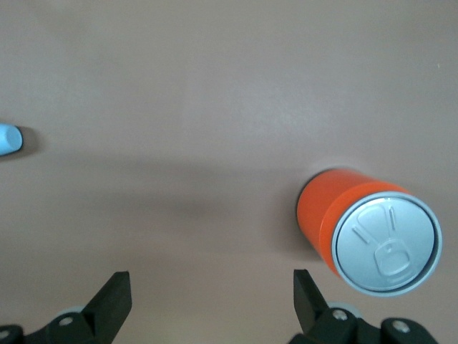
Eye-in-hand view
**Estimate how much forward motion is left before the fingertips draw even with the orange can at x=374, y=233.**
0.235 meters in the pointing direction.

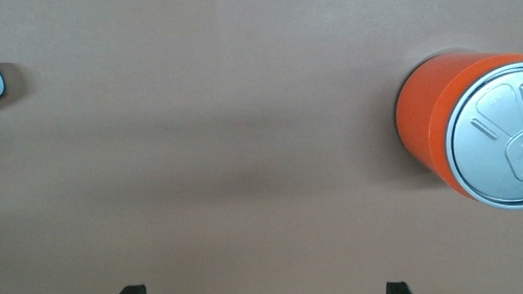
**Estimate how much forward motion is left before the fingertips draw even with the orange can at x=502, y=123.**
0.272 meters in the pointing direction.

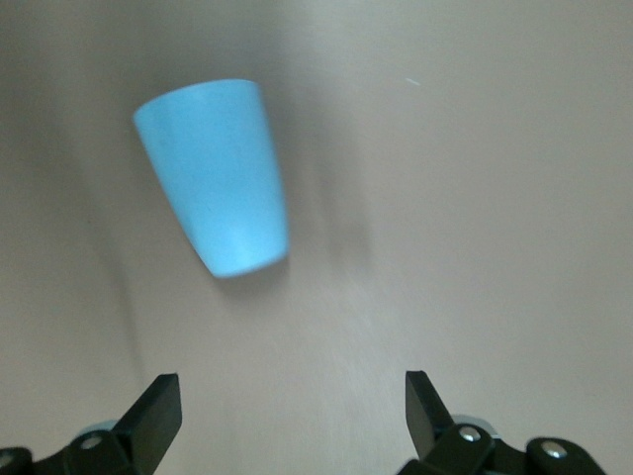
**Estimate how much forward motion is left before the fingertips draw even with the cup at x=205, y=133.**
0.043 meters in the pointing direction.

